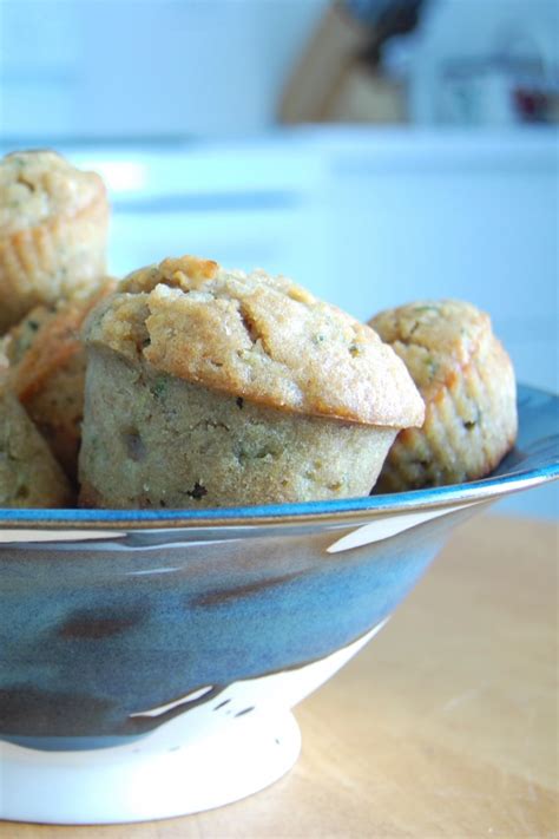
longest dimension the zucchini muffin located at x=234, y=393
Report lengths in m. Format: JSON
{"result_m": 0.069}

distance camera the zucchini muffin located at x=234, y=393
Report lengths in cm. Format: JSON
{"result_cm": 36.2}

